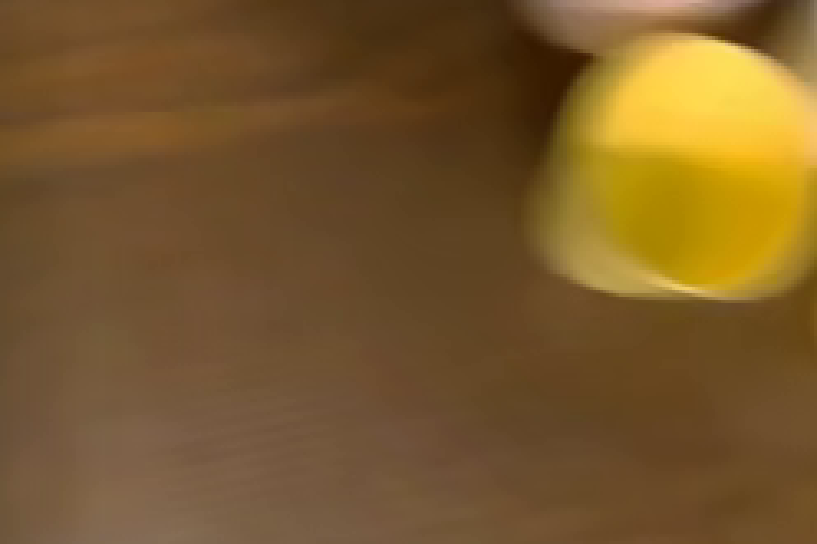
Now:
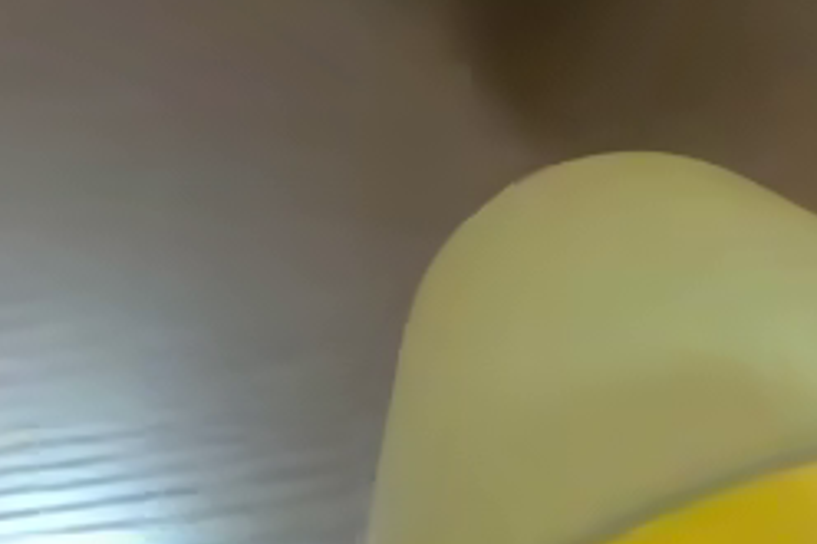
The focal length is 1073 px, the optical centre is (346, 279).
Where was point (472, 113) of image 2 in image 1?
[497, 274]
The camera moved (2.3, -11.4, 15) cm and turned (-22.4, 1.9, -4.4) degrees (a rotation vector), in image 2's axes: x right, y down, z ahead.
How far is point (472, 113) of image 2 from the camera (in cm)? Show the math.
In image 1: (497, 274)
Lens distortion: small
Corrected for the turn = (497, 274) rotated by (22.4, -1.9, 4.4) degrees = (488, -156)
Disparity in y = -156 - 113 = -269 px
Pixels from centre = -156 - 279 = -435 px
Depth = (focal length * move down - pixels from centre * move ahead) / disparity = (1073 * (-11.4) - (-435) * 15) / (-269) = (-12232.2 - (-6525)) / (-269) = -5707.2 / (-269) = 21.2 cm
